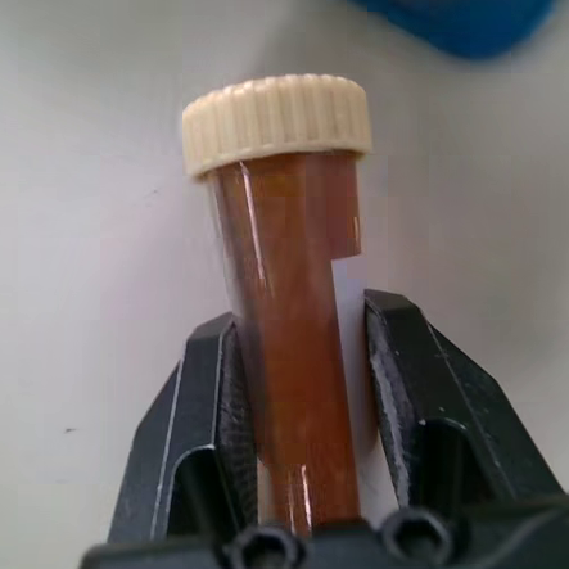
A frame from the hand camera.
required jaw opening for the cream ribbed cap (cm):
1.1
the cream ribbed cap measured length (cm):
3.0
